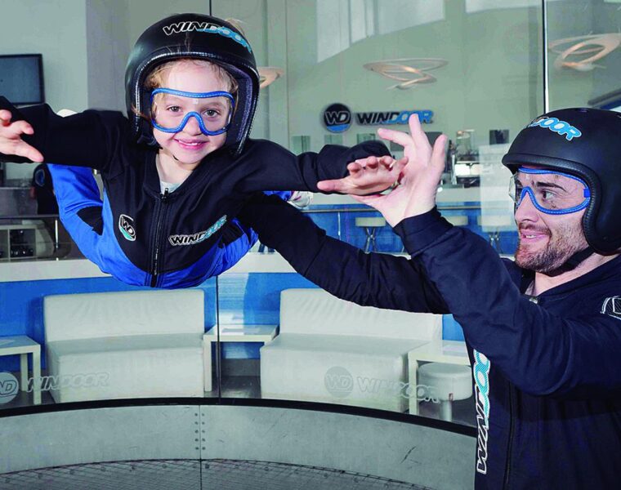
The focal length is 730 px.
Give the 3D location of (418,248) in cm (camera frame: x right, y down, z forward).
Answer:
(17, 1, 114)

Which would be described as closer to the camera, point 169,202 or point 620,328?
point 620,328

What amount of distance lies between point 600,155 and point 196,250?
96cm

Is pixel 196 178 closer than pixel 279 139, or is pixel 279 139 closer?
pixel 196 178

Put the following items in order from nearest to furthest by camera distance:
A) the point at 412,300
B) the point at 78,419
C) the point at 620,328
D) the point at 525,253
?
1. the point at 620,328
2. the point at 525,253
3. the point at 412,300
4. the point at 78,419

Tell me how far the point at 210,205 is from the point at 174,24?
16.7 inches

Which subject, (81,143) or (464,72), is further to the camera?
(464,72)

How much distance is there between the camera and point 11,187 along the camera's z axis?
15.7 ft

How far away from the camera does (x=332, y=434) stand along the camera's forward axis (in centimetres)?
430

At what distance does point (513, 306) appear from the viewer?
114 cm

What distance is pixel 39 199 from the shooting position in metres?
4.79

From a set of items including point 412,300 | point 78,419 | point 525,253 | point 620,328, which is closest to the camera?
point 620,328

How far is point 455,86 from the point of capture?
15.7ft

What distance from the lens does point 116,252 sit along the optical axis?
1877 millimetres

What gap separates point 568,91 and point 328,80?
1.55 metres

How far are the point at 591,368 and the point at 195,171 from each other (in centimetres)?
98

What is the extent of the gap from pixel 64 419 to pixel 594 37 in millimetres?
4076

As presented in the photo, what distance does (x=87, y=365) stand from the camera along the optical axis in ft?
15.1

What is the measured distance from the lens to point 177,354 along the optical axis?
4598 mm

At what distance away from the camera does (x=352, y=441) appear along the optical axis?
168 inches

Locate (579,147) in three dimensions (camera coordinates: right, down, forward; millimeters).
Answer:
(567, -206, 1539)

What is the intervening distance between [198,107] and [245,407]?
3140 millimetres

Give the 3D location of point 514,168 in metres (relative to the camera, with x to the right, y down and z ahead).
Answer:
(0.51, -0.19, 1.82)
